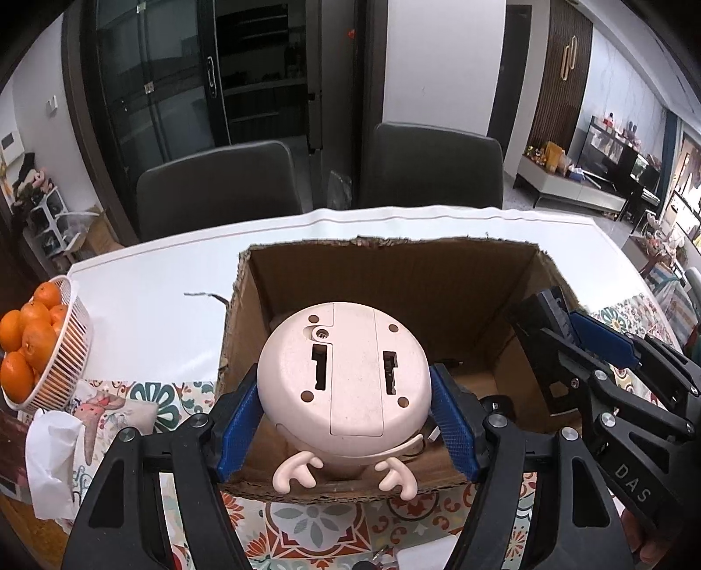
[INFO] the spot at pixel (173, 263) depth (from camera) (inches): 15.0
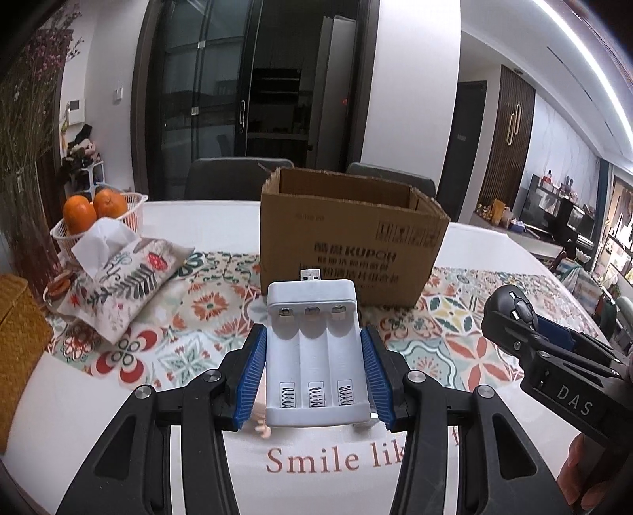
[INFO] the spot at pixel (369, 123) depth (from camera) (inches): 48.3
